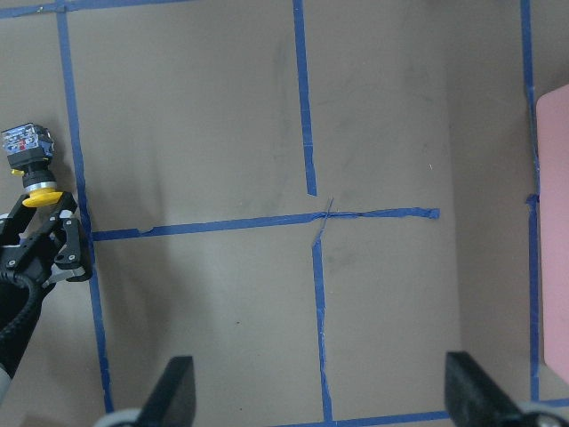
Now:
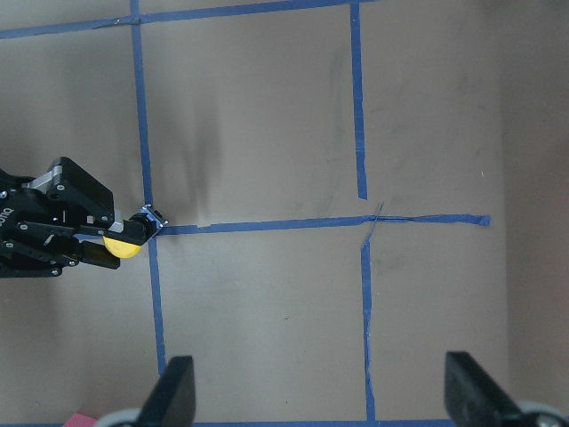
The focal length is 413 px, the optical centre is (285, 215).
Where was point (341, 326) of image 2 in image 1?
[295, 327]
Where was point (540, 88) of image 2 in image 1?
[485, 79]
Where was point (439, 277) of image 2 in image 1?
[391, 273]
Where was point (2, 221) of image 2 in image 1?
moved
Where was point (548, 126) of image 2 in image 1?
[492, 117]
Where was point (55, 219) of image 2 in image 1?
moved
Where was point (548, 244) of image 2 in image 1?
[496, 235]
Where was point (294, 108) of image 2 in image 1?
[238, 101]
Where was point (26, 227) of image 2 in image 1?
moved
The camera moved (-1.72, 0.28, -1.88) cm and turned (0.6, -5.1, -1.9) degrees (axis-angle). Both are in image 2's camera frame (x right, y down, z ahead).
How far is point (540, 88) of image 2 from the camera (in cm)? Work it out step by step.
Match in image 1: (485, 79)
Lens distortion: small
Without the rotation = (485, 79) rotated by (-0.6, 5.1, 1.9) degrees = (536, 85)
Parallax in x = 536 − 540 = -4 px, too small to triangulate
Depth ≈ 42.9 cm
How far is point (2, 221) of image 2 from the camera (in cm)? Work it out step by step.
Match in image 1: it moved, so can't triangulate
Depth ≈ 31.7 cm
